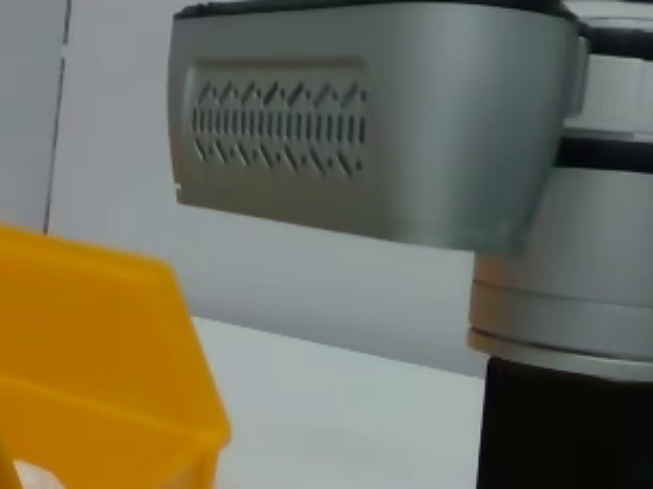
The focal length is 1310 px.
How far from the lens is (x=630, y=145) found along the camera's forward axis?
25.4cm

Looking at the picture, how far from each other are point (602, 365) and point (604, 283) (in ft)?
0.051

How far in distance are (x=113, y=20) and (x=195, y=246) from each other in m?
0.160

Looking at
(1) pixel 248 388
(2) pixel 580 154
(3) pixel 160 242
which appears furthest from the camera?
(3) pixel 160 242

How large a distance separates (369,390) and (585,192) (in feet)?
1.714

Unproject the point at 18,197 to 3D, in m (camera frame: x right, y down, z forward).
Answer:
(-0.199, -0.031, 0.836)

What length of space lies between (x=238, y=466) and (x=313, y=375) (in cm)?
16.0

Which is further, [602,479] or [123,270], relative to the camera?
[123,270]

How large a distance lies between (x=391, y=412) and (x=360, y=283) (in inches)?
5.75

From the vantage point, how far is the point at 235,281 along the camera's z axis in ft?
2.877

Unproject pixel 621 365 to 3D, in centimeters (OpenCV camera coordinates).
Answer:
(5.5, 2.3, 25.6)

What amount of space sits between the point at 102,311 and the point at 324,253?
0.377 m

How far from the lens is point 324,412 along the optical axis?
71.9cm

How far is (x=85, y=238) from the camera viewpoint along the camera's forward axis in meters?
0.887

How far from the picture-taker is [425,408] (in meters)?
0.753

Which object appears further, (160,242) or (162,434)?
(160,242)

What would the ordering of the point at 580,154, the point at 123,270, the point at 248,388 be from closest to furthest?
the point at 580,154 < the point at 123,270 < the point at 248,388

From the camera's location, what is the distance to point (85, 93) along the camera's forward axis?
86.8 centimetres

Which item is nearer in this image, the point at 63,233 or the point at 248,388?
the point at 248,388

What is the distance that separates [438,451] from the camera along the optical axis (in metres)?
0.690

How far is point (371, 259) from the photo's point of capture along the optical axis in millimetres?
860

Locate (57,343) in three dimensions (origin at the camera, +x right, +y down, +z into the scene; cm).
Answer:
(-10.5, 3.9, 50.5)

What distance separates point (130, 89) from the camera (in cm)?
86.3
